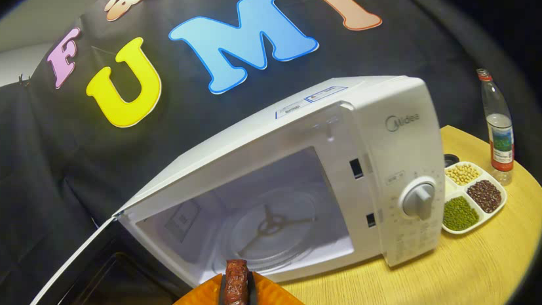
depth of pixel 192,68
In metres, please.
About 0.53 m
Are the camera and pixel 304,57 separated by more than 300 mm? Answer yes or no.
Yes
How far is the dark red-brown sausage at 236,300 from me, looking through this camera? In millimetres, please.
About 82 mm
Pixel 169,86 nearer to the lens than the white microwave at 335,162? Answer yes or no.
No
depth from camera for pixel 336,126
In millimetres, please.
About 154 mm
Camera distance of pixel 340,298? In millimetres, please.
About 204 mm
